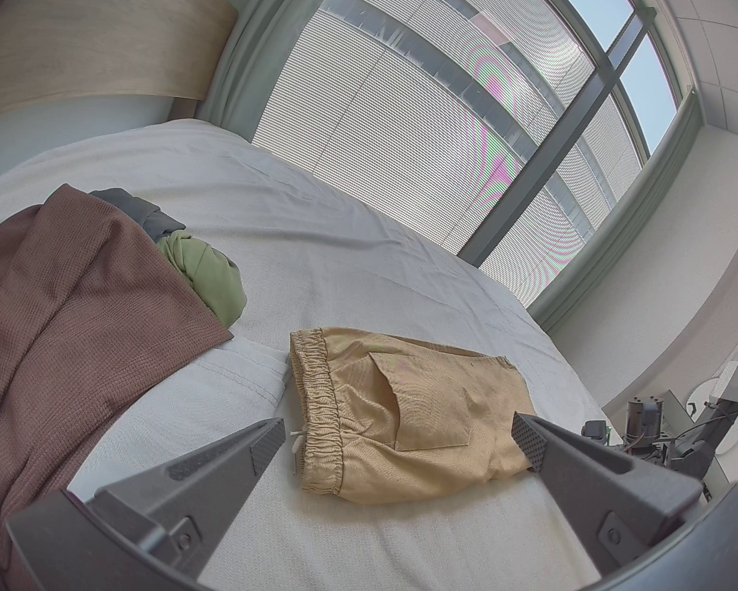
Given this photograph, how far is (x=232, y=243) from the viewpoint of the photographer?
0.345 meters

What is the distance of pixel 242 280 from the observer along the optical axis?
0.306m

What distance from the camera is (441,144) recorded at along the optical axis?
104.8 centimetres

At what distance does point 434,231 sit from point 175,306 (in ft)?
4.343

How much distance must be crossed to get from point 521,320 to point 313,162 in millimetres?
1206

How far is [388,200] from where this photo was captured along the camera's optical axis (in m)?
1.189

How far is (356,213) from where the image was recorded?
2.767 ft

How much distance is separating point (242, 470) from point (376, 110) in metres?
1.234

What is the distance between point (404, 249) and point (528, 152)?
3.563 feet

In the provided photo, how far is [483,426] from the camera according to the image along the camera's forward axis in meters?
0.285

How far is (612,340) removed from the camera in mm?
1268

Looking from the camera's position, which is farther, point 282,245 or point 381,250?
point 381,250

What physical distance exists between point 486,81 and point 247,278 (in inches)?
54.06

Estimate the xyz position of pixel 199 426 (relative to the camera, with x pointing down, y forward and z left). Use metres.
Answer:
(0.086, 0.134, 0.115)

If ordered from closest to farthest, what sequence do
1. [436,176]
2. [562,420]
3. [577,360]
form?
[562,420]
[436,176]
[577,360]

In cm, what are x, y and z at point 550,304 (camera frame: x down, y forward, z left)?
(6.8, 153.6, -135.4)

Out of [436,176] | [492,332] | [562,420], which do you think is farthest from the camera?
[436,176]

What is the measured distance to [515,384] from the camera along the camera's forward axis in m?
0.417

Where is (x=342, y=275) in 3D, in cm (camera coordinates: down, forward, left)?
(-3.6, 44.8, 4.9)

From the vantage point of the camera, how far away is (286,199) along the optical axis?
1.914 feet

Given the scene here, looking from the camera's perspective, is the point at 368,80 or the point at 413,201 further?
the point at 413,201

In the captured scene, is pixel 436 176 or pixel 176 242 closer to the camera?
pixel 176 242

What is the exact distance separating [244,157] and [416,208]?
856 mm
